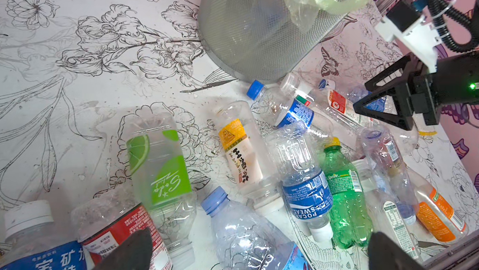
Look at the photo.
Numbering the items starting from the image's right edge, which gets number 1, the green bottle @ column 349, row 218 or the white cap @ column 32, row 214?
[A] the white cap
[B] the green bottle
[B]
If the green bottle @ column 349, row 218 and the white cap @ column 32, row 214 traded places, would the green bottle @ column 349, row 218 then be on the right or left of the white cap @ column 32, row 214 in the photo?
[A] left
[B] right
[A]
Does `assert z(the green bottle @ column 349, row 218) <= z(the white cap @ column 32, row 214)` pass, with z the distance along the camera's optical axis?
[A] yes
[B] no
[B]
